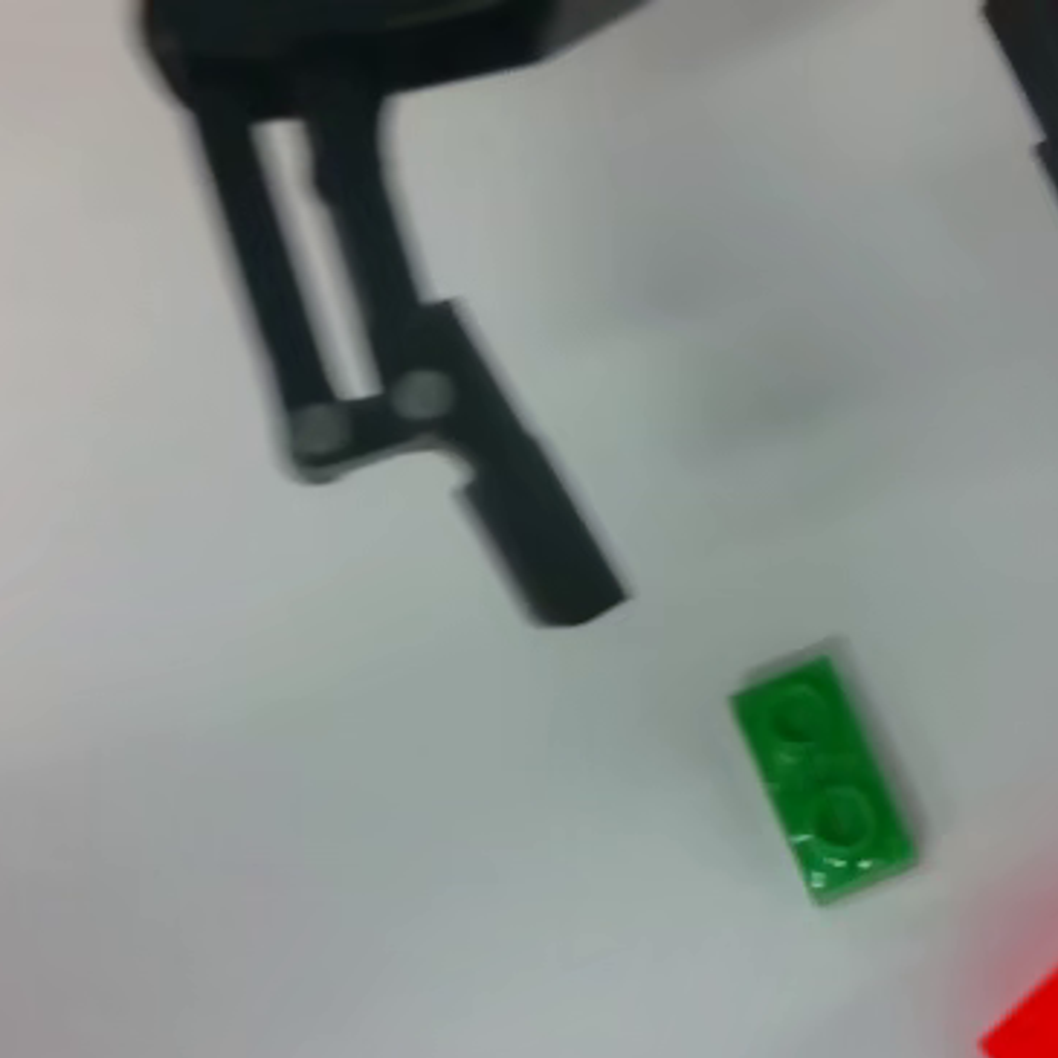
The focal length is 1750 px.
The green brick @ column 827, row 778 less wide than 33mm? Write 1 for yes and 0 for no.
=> 1
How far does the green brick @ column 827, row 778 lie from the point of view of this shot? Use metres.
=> 0.243
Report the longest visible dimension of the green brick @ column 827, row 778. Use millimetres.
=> 33
